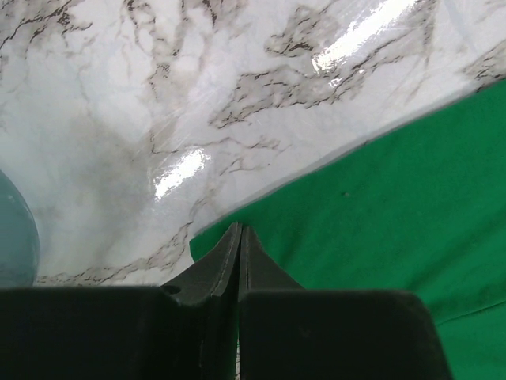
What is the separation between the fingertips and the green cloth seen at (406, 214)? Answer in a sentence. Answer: The gap between the jaw tips and the green cloth seen at (406, 214) is about 0.083 m.
